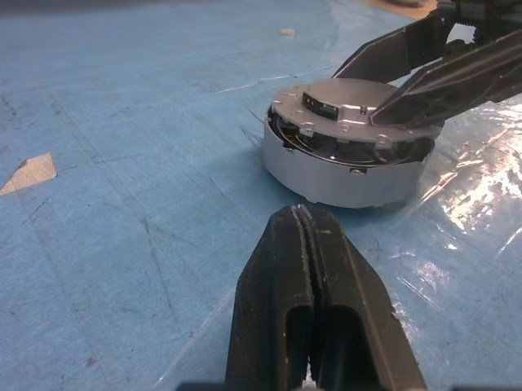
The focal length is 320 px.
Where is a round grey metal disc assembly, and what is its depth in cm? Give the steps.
Pixel: (325, 151)
Edges: (264, 128), (427, 156)
Span in pixels = √((427 - 264)² + (156 - 128)²) = 165 px
Real span ≈ 8.1 cm
Depth = focal length × real span / span in pixels = 320 × 8.1 / 165 = 15.7 cm
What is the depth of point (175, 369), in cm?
10.7
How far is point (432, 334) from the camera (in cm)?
12.1
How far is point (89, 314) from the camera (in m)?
0.117
